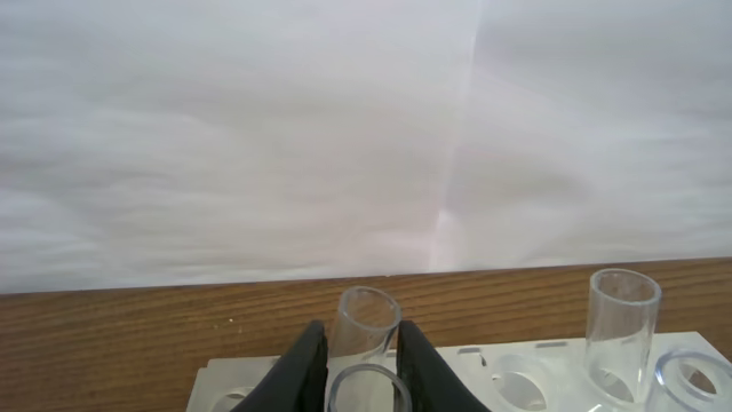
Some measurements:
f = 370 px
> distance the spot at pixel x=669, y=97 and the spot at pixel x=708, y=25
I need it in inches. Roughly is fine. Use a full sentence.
In the real scene, the spot at pixel x=669, y=97 and the spot at pixel x=708, y=25 are separated by 2 inches, point to point.
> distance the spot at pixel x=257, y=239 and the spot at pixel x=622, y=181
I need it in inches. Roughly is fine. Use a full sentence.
In the real scene, the spot at pixel x=257, y=239 and the spot at pixel x=622, y=181 are separated by 11 inches, point to point.
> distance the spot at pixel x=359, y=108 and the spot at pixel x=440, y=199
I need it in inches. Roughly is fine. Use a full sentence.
In the real scene, the spot at pixel x=359, y=108 and the spot at pixel x=440, y=199 are separated by 4 inches, point to point.
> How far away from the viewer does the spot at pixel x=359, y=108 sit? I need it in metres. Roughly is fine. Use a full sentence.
The depth of the spot at pixel x=359, y=108 is 0.22 metres.
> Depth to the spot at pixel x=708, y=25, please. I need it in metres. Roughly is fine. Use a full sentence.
From where the picture was taken, the spot at pixel x=708, y=25 is about 0.23 metres away.
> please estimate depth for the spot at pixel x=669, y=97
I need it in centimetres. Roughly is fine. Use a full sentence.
Seen from the camera, the spot at pixel x=669, y=97 lies at a depth of 25 centimetres.
